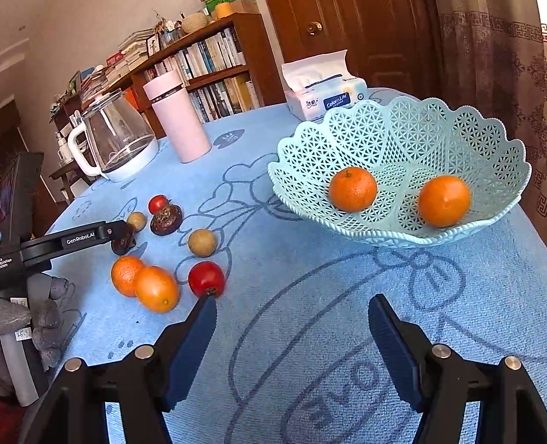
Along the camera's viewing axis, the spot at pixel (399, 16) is 81.4 cm out.
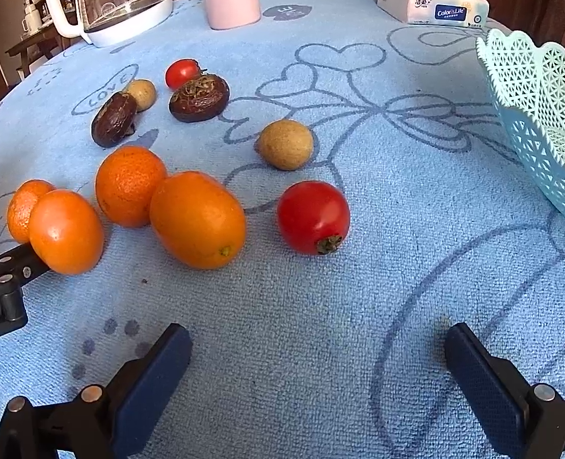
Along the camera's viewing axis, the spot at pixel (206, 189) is 11.3 cm out.
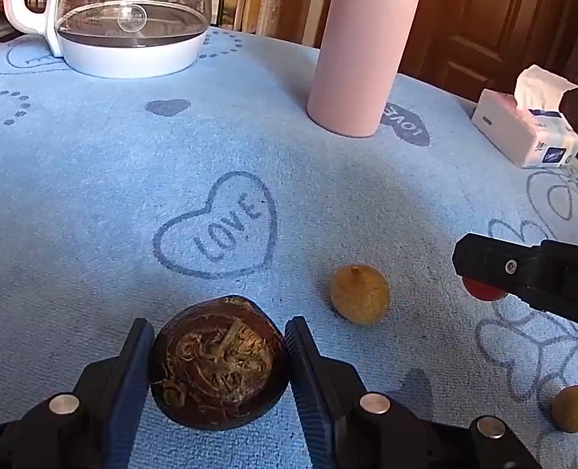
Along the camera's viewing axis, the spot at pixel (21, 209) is 16.8 cm out.
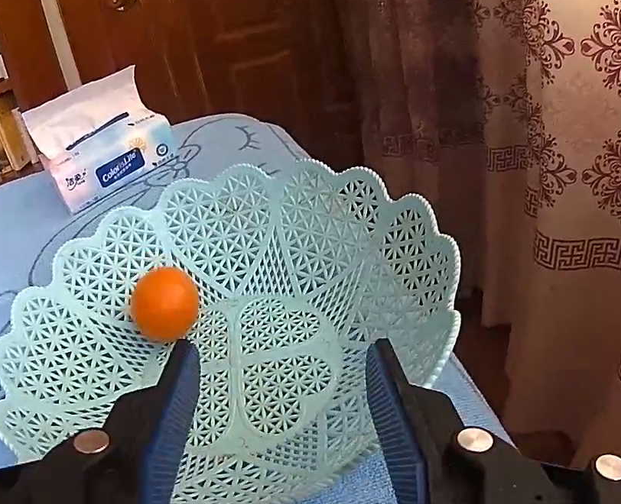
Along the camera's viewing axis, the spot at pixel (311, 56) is 119.7 cm out.
